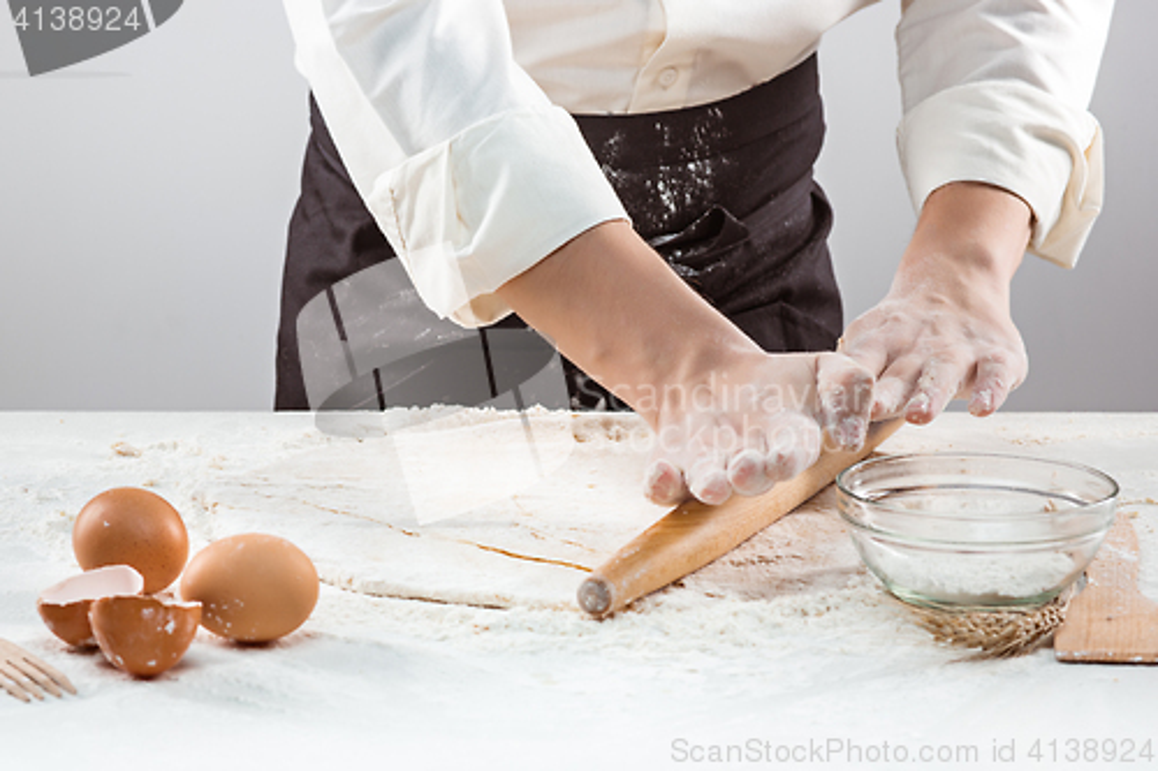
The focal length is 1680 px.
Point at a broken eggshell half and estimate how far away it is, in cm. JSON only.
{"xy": [144, 633], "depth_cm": 71.0}
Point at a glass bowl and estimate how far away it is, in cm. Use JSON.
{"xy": [976, 526], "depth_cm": 78.2}
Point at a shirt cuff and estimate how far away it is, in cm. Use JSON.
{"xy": [489, 207], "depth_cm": 89.9}
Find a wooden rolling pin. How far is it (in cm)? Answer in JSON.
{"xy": [709, 531], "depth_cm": 83.9}
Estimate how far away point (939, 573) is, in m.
0.76
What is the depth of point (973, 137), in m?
1.09
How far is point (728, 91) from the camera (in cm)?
118.4
